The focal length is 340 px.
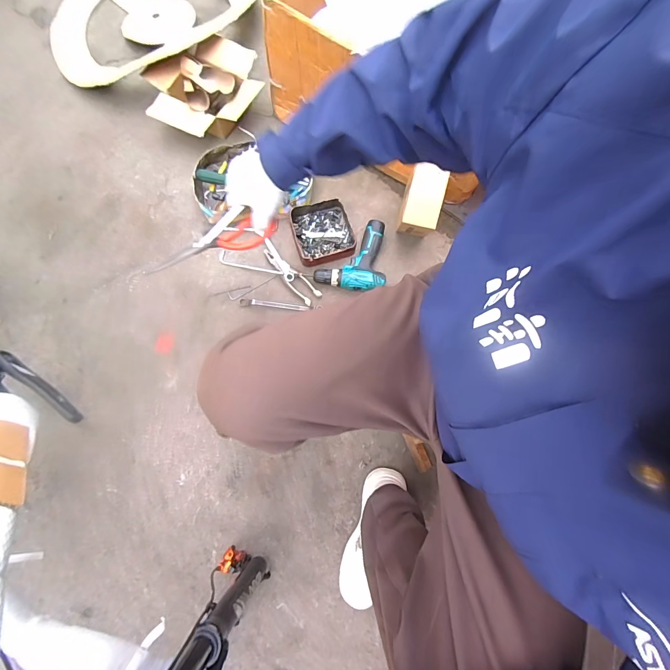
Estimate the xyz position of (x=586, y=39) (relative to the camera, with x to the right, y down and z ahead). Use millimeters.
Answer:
(127, -150, 172)

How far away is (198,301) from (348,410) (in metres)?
0.643

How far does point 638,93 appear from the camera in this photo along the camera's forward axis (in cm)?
15.1

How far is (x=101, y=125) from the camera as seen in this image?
40.11 inches

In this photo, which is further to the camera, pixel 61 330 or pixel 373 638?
pixel 61 330

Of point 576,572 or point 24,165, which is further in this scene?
point 24,165

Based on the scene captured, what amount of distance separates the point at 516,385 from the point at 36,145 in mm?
1377

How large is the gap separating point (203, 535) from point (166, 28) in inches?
58.77

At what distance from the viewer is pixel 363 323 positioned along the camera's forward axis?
392 mm

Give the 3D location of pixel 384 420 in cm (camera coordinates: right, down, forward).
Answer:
(6.2, 10.7, 42.5)

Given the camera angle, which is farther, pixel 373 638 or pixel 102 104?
pixel 102 104

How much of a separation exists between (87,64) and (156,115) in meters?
0.360

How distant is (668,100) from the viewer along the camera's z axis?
0.476 feet

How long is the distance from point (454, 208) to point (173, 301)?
2.652ft

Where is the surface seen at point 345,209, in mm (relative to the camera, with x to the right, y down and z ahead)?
(31, -359, 968)

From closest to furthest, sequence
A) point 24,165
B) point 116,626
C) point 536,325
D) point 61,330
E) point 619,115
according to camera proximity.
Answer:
point 619,115
point 536,325
point 116,626
point 61,330
point 24,165

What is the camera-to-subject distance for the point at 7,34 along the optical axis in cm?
108.0

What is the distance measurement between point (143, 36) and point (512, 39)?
53.76 inches

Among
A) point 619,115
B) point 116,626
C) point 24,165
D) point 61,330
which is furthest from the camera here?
point 24,165

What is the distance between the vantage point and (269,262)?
3.003ft

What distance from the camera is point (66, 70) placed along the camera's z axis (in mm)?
1038

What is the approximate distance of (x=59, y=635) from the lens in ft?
1.435

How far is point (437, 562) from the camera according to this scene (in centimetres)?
46.0
